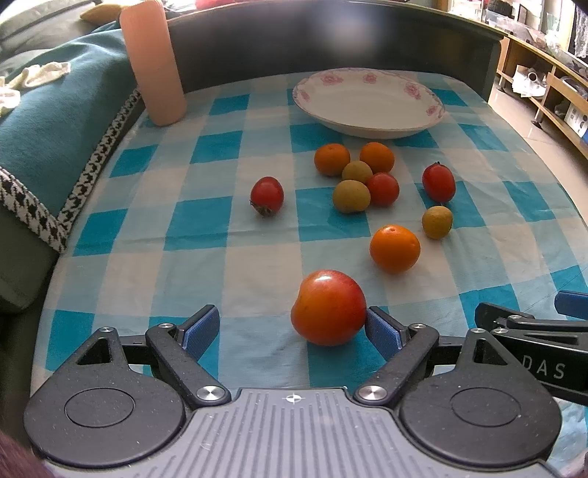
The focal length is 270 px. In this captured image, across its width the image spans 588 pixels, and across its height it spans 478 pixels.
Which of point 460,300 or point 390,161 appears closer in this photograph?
point 460,300

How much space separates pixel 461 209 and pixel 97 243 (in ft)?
1.12

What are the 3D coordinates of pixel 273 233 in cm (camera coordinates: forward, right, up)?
(21.4, -1.6, 1.3)

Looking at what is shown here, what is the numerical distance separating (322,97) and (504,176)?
0.24 meters

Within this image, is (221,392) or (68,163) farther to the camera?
(68,163)

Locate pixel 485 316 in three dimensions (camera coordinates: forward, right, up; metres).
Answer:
(0.097, 0.084, -0.029)

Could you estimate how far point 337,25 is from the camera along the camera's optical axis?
0.32 meters

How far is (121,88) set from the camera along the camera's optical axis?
293 millimetres

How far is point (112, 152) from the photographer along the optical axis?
0.982 feet

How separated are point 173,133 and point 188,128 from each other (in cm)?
2.2

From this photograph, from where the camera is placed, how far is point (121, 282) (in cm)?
19.4

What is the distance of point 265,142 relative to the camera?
0.942 feet

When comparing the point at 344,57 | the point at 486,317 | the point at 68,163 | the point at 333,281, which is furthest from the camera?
the point at 344,57

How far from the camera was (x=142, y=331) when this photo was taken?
0.17 m

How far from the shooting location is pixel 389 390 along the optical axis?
0.06m

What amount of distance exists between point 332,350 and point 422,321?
0.06 m

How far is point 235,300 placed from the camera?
0.604ft

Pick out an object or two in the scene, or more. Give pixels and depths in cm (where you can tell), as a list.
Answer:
- blue-checked tablecloth (221,228): 22.1 cm
- dark raised board (331,40): 33.9 cm
- orange (394,248): 17.0 cm
- teal blanket (55,121)
- tall pink ribbed cylinder (153,63): 25.3 cm
- large red tomato (329,307): 12.9 cm
